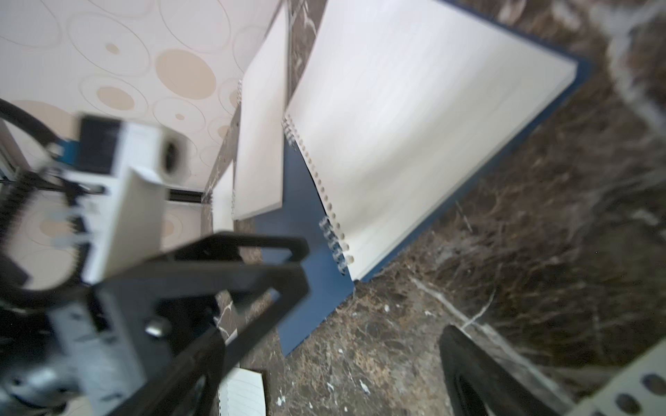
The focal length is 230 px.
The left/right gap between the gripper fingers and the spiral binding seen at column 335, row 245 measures 0.002 m to the right.
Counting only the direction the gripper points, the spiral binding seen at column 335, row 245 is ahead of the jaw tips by 0.097 m.
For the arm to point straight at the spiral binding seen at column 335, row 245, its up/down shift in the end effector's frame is 0.025 m down.
